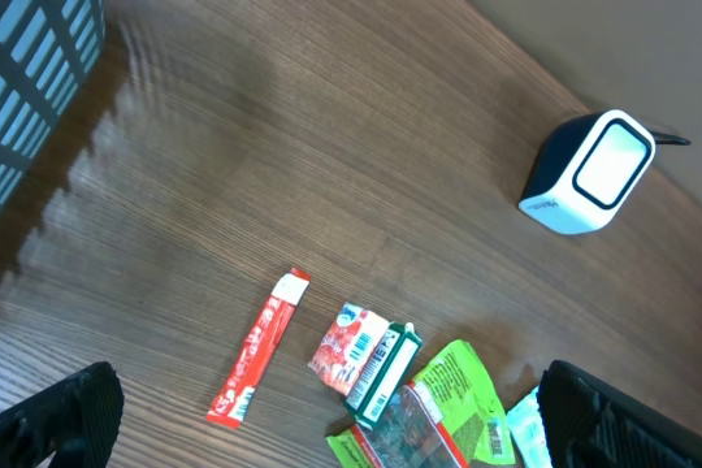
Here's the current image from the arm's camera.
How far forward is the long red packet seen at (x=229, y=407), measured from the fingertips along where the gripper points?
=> Roughly 7.7 inches.
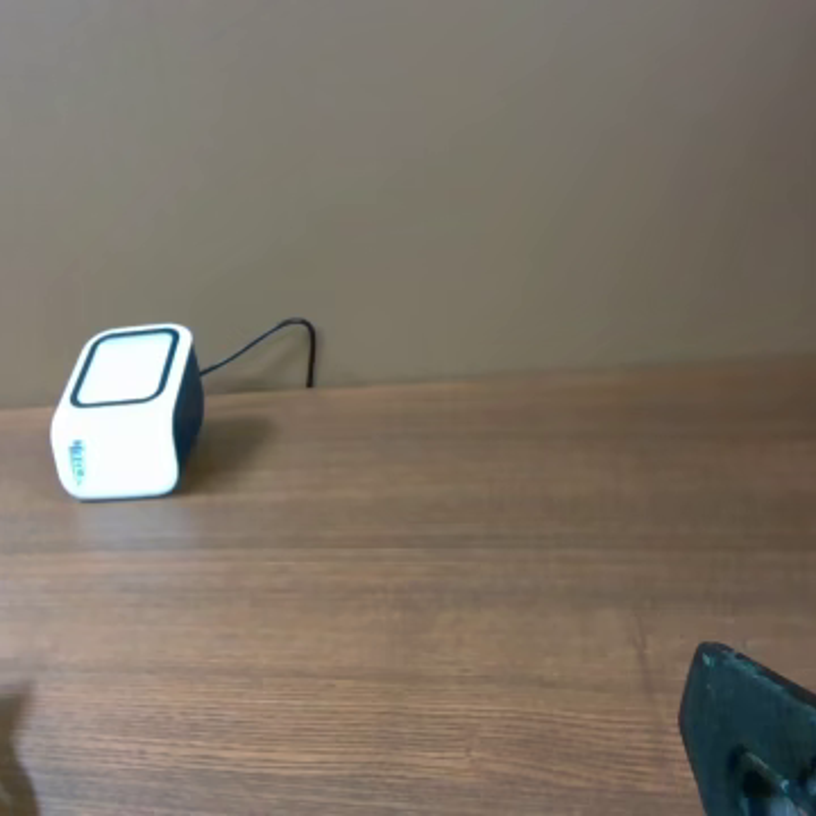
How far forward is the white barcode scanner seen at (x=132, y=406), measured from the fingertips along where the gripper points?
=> Roughly 15.2 inches.
